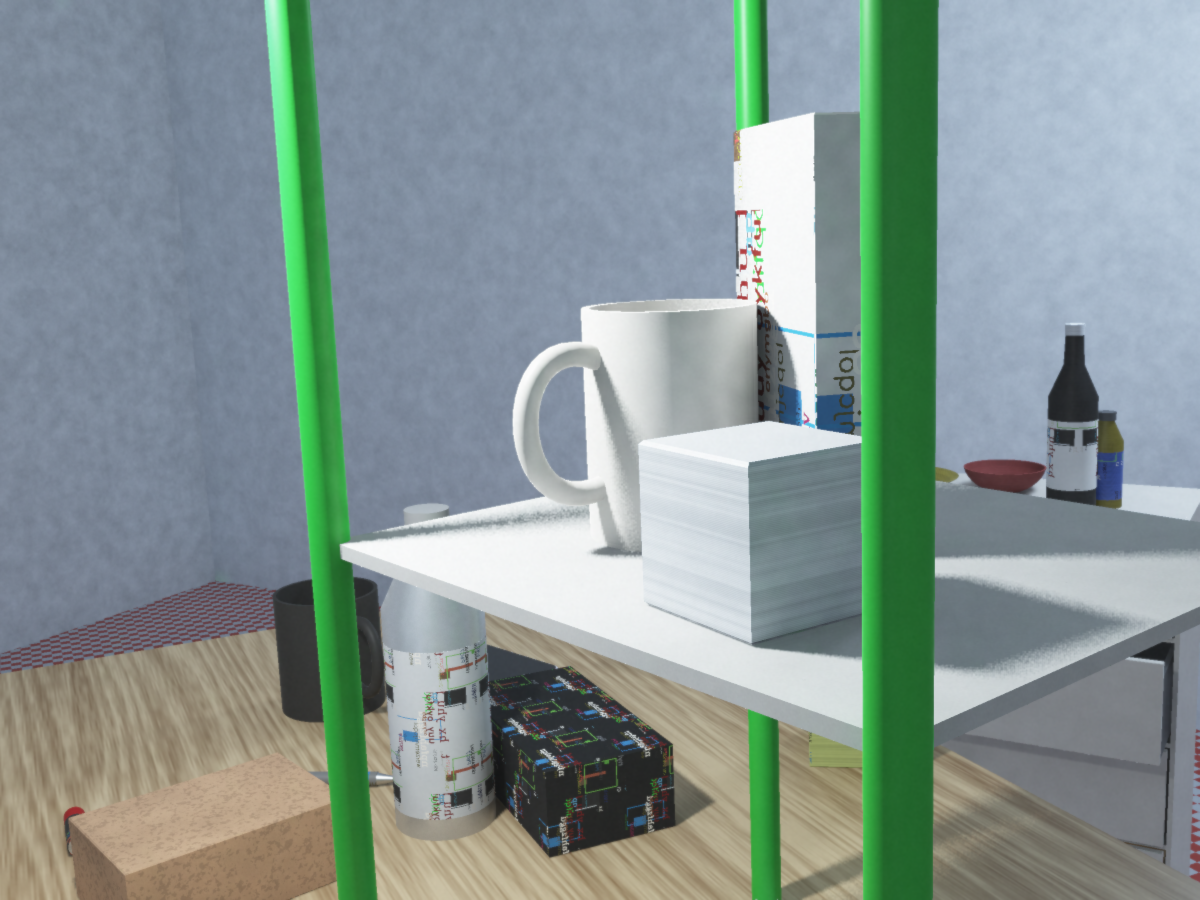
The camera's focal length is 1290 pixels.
**I'm trying to tell which is farther from the camera, the box at pixel [577, 762] or the block at pixel [753, 528].**
the box

**For this image, determine the depth of the bottle at pixel [437, 708].**
84.5cm

**Please verify whether the lens is less than 90cm from pixel [455, 547].**
yes

**Which sits in front relative to the camera, pixel [989, 787] or pixel [1044, 23]?**
pixel [989, 787]

**Looking at this photo, is pixel [525, 876] farther from the camera than pixel [295, 543]?**
no

